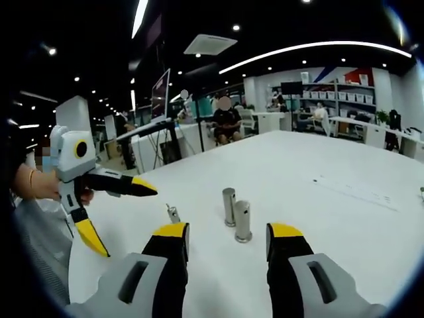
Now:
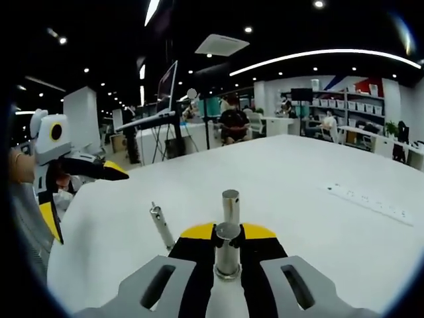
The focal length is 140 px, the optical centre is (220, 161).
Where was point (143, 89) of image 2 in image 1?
[134, 93]
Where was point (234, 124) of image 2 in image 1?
[226, 122]
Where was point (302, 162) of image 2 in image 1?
[292, 158]
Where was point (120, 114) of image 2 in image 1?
[112, 120]
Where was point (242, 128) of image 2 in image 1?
[234, 125]
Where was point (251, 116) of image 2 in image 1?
[242, 113]
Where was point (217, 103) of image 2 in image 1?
[209, 102]
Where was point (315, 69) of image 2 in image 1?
[304, 62]
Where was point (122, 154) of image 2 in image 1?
[118, 160]
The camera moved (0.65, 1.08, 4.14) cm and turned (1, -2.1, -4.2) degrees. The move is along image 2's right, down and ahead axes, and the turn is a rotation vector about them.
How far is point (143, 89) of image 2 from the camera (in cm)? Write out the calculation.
In image 1: (134, 93)
Lens distortion: too large to triangulate
Estimated depth ≈ 395.5 cm
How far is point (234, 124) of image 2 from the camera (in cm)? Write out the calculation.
In image 1: (226, 122)
Lens distortion: small
Without the rotation = (226, 122) rotated by (-1, 2.1, 4.2) degrees = (234, 125)
Shift in y = 125 - 124 = 1 px, too small to triangulate
Estimated depth ≈ 235.1 cm
